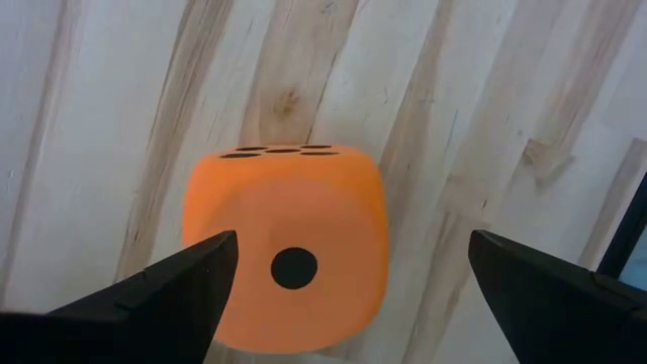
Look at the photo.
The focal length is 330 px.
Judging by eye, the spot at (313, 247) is 12 cm from the camera.
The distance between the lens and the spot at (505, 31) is 20 cm.
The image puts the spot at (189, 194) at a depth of 13 cm.
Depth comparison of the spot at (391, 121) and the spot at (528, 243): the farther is the spot at (528, 243).
